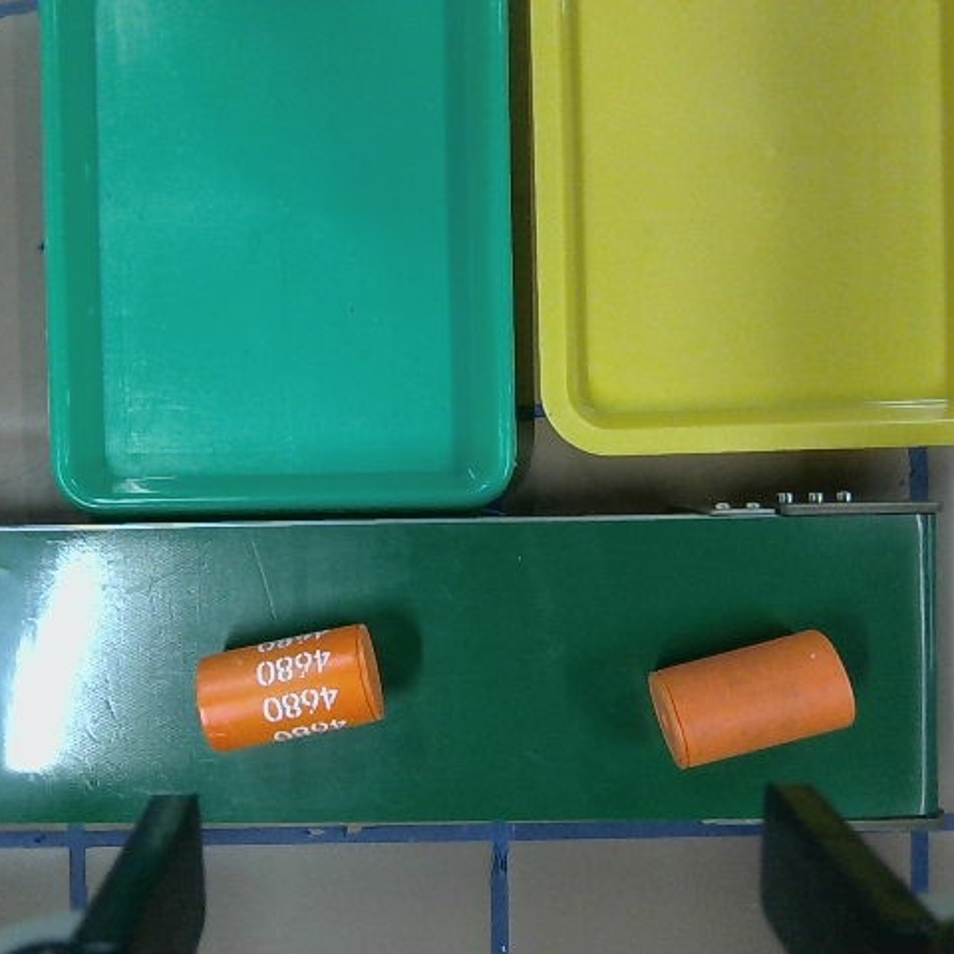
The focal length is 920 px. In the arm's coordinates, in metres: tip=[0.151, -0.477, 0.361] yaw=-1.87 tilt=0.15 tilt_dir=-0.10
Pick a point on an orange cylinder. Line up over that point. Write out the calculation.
Orange cylinder: pixel (782, 690)
Spot straight below the gripper: (453, 614)
Gap right in the image ≈ 0.152 m
Gap up in the image ≈ -0.036 m
Image right, in the arm's axes = (cos(yaw), sin(yaw)) = (cos(-1.87), sin(-1.87)) = (-0.295, -0.956)
Image up, in the arm's axes = (-sin(yaw), cos(yaw)) = (0.956, -0.295)
Move = gap right * image right + gap up * image up = 0.152 * (-0.295, -0.956) + (-0.036) * (0.956, -0.295) = (-0.079, -0.135) m
New position = tip + move = (0.151, -0.477) + (-0.079, -0.135) = (0.072, -0.612) m
Length of the move = sqrt((-0.079)^2 + (-0.135)^2) = 0.156 m
Lined up before moving (within 0.02 m)? 0.156 >= 0.02, so no
